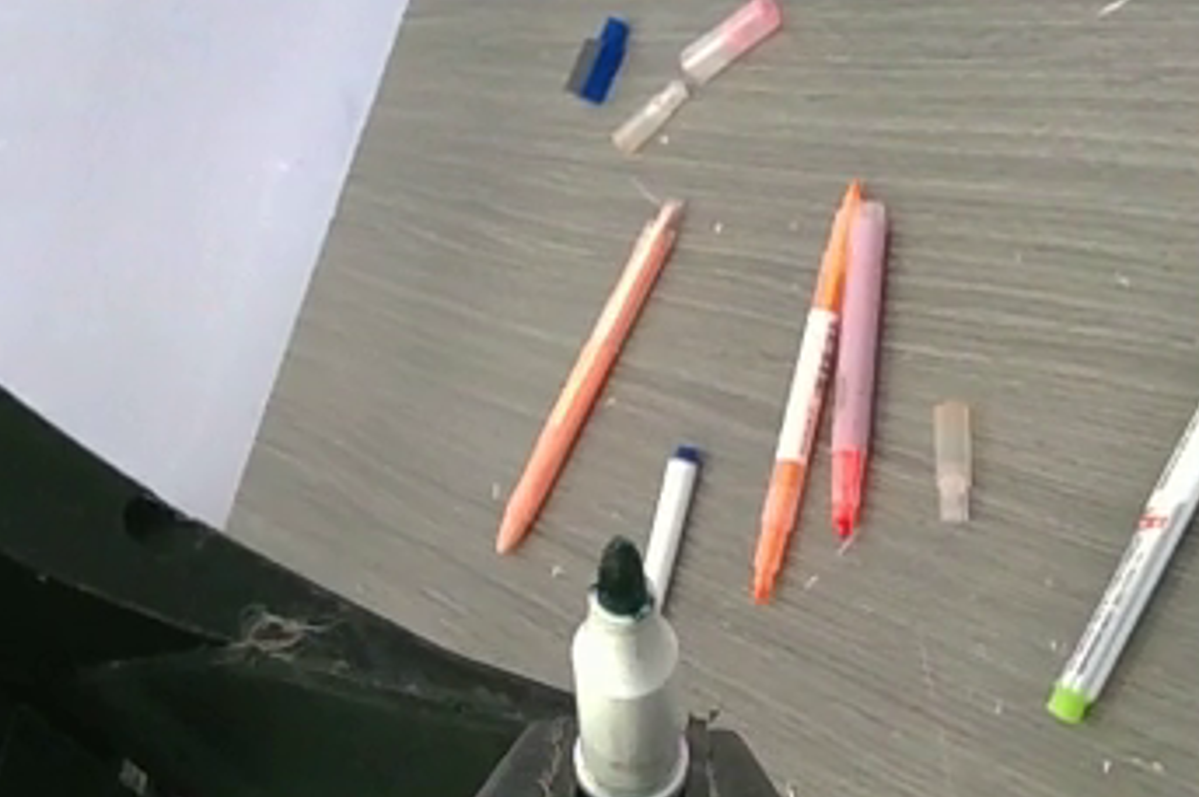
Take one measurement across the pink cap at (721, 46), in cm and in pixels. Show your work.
True span: about 3.9 cm
Endpoints: (686, 72), (776, 6)
Span in the image = sqrt((776 - 686)^2 + (72 - 6)^2) = 112 px
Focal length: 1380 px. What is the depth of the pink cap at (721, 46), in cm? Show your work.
Depth = focal length * true span / span in the image = 1380 * 3.9 / 112 = 48.1 cm
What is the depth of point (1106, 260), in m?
0.366
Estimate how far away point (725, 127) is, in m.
0.490
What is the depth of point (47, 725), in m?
0.175
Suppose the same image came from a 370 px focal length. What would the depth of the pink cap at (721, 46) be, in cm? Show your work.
Depth = focal length * true span / span in the image = 370 * 3.9 / 112 = 12.9 cm
